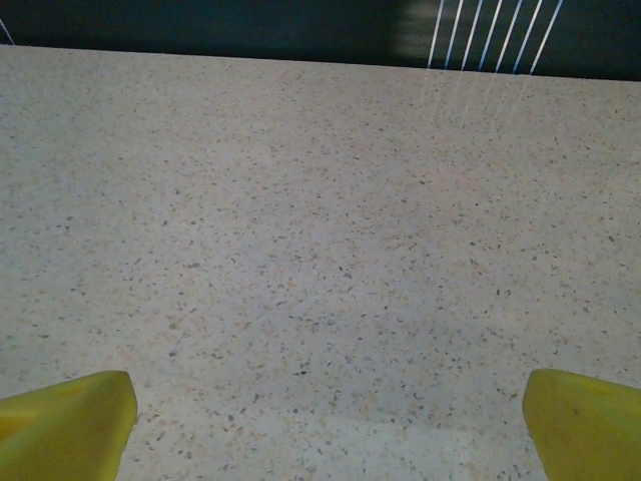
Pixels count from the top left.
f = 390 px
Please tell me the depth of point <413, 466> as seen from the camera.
Maybe 18.5 centimeters.
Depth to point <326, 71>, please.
It's about 42.0 centimeters away.
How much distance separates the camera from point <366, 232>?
It's 27.6 centimeters away.
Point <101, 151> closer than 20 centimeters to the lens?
No.
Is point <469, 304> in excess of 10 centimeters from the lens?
Yes.
